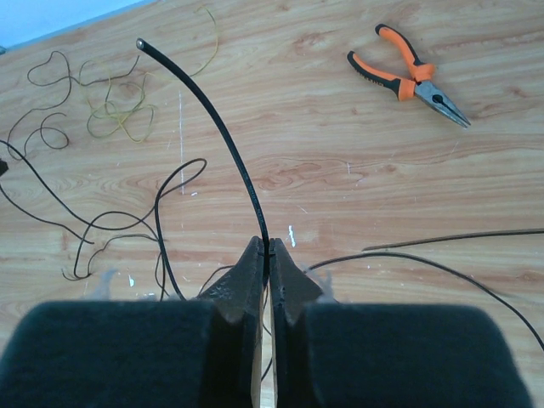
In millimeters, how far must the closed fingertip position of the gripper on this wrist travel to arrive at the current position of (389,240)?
244

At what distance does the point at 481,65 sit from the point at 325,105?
170 millimetres

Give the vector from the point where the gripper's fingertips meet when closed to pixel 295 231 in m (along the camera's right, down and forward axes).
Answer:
(0.037, 0.016, 0.245)

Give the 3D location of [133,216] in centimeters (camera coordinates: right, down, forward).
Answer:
(-20.7, 2.2, 49.9)

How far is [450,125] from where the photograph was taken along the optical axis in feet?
1.14

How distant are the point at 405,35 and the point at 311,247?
0.27 metres

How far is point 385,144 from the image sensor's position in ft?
1.22

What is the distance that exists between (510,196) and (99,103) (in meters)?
0.62

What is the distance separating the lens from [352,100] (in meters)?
0.40

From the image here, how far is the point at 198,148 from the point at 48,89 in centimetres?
41.0

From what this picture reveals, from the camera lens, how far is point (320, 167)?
1.305 feet

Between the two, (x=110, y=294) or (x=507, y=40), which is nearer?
(x=507, y=40)

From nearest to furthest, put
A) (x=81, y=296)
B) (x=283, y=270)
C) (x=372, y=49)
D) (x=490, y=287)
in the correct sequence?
(x=283, y=270), (x=490, y=287), (x=372, y=49), (x=81, y=296)

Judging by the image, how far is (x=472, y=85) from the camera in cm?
34.7

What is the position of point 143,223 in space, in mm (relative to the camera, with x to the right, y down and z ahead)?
(-188, 33, 490)

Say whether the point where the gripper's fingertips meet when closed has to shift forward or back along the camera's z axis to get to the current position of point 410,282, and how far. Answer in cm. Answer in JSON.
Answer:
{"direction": "forward", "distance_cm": 18.7}

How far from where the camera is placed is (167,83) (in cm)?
52.4

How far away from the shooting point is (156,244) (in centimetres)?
47.3

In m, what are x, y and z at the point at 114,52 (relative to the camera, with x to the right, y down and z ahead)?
(-0.281, -0.270, 0.592)

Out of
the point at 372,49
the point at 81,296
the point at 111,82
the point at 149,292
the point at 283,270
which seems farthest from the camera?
the point at 111,82

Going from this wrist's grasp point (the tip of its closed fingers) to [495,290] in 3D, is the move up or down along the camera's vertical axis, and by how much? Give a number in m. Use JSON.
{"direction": "down", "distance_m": 0.063}

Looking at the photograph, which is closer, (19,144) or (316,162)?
(316,162)

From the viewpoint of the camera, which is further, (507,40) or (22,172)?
(22,172)

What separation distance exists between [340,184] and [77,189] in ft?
1.47

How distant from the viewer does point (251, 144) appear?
0.44 metres

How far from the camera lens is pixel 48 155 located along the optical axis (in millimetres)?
612

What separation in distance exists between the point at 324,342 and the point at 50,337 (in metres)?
0.03
